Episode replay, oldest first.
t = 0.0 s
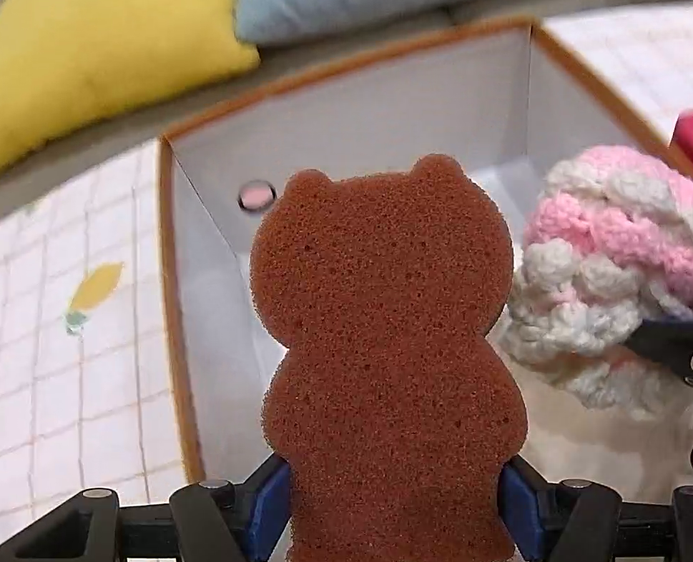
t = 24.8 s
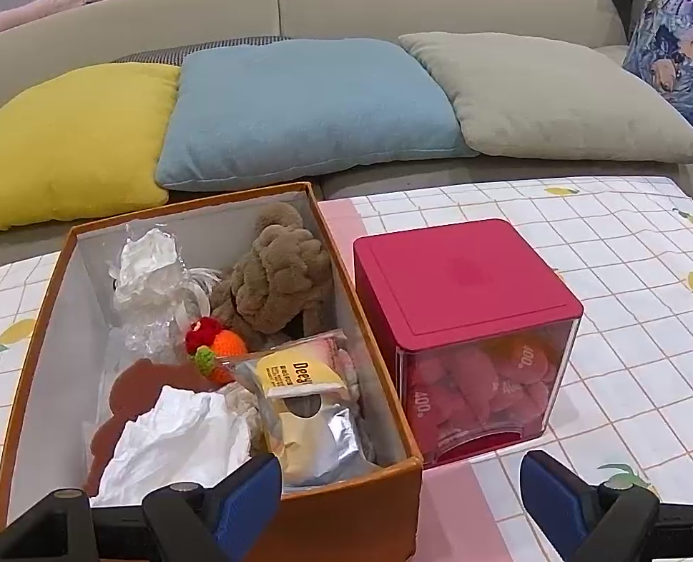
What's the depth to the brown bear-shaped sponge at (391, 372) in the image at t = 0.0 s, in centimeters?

I'd estimate 11.8 cm.

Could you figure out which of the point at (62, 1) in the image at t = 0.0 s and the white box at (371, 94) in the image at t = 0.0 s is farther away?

That would be the point at (62, 1) in the image at t = 0.0 s.

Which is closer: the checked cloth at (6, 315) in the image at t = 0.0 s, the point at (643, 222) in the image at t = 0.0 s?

The point at (643, 222) in the image at t = 0.0 s is closer to the camera.

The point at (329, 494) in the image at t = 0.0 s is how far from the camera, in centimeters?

Around 12.2 cm.

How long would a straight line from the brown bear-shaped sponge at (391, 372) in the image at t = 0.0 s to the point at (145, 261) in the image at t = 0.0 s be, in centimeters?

~30.5 cm

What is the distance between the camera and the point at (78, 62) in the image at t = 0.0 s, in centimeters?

45.3 cm or so.

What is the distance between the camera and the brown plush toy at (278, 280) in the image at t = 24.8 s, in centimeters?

Around 37.6 cm.

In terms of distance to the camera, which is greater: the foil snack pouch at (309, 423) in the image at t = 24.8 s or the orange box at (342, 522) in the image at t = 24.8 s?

The foil snack pouch, I'd say.

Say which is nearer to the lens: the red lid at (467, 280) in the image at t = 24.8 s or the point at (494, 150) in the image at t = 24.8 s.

The red lid at (467, 280) in the image at t = 24.8 s, it seems.

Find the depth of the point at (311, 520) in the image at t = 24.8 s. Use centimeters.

Approximately 22.2 cm.

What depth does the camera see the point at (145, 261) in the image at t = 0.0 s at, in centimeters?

Estimated at 37.6 cm.

